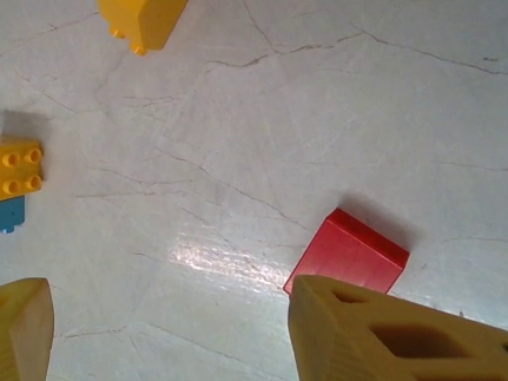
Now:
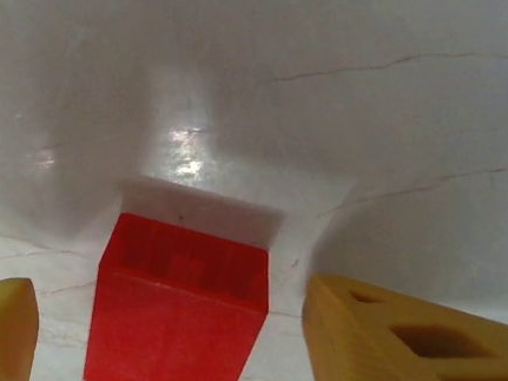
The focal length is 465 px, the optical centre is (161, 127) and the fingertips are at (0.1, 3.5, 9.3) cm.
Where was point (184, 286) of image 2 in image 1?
[365, 242]
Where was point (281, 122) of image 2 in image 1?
[436, 183]
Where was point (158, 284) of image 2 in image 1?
[352, 236]
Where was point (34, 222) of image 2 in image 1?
[287, 200]
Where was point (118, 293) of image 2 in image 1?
[328, 235]
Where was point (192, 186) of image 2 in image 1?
[379, 203]
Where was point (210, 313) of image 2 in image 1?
[372, 260]
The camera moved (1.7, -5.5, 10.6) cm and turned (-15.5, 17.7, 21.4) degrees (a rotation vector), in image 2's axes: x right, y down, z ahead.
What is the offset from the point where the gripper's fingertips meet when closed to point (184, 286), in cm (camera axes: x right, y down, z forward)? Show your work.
Match in image 1: (365, 242)
Lens distortion: small
Without the rotation = (365, 242) rotated by (15.5, -17.7, -21.4) degrees = (213, 63)
Parallax in y = 63 - 286 = -223 px
Pixels from centre = 63 - 127 = -64 px
Depth = (focal length * move down - pixels from centre * move ahead) / parallax = (465 * (-5.5) - (-64) * 10.6) / (-223) = (-2557.5 - (-678.4)) / (-223) = -1879.1 / (-223) = 8.4 cm
Right of the camera = (x - centre x) * depth / focal length = (184 - 161) * 8.4 / 465 = 0.4 cm
Down from the camera = (y - centre y) * depth / focal length = (286 - 127) * 8.4 / 465 = 2.9 cm
From the fingertips = (right, down, depth) - fingertips = (0.4, 2.9, 8.4) - (0.1, 3.5, 9.3) = (0.3, -0.6, -0.9) cm
Between the fingers? yes
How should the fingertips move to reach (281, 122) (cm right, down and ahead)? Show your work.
Match in image 1: (436, 183)
Lens distortion: small
Without the rotation = (436, 183) rotated by (15.5, -17.7, -21.4) degrees = (254, -11)
Parallax in y = -11 - 122 = -133 px
Pixels from centre = -11 - 127 = -138 px
Depth = (focal length * move down - pixels from centre * move ahead) / parallax = (465 * (-5.5) - (-138) * 10.6) / (-133) = (-2557.5 - (-1462.8)) / (-133) = -1094.7 / (-133) = 8.2 cm
Right of the camera = (x - centre x) * depth / focal length = (281 - 161) * 8.2 / 465 = 2.1 cm
Down from the camera = (y - centre y) * depth / focal length = (122 - 127) * 8.2 / 465 = -0.1 cm
From the fingertips = (right, down, depth) - fingertips = (2.1, -0.1, 8.2) - (0.1, 3.5, 9.3) = (2.0, -3.6, -1.1) cm
Between the fingers? no
